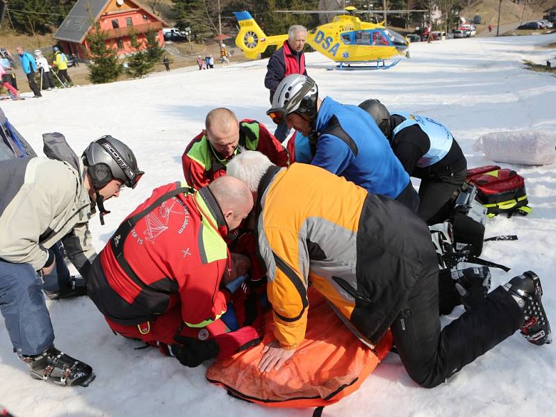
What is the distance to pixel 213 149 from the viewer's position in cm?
363

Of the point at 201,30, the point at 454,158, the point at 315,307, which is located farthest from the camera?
the point at 201,30

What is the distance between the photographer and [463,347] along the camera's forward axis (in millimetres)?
2320

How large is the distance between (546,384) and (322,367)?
124 centimetres

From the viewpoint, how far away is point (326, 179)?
2.17 meters

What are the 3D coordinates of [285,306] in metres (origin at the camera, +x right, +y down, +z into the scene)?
(0.04, 0.54, 2.24)

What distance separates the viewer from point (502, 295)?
2.46 m

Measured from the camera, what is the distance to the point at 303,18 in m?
38.2

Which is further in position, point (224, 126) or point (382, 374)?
point (224, 126)

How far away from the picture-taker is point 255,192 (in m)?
2.40

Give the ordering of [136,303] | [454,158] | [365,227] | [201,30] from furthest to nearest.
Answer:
[201,30] → [454,158] → [136,303] → [365,227]

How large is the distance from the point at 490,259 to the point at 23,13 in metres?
54.0

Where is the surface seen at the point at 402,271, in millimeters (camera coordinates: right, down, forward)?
(632, 321, 2100)

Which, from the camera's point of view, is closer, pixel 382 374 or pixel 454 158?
pixel 382 374

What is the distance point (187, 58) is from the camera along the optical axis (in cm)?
3888

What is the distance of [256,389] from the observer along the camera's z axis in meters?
2.39

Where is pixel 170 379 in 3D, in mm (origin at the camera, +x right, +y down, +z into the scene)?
(-688, 1098, 2641)

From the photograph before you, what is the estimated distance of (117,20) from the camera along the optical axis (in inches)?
1702

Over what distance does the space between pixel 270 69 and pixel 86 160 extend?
169 inches

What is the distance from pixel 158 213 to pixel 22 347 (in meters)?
1.26

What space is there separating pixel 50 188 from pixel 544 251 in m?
3.81

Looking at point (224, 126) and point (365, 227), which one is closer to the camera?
point (365, 227)

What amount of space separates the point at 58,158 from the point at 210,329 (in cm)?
151
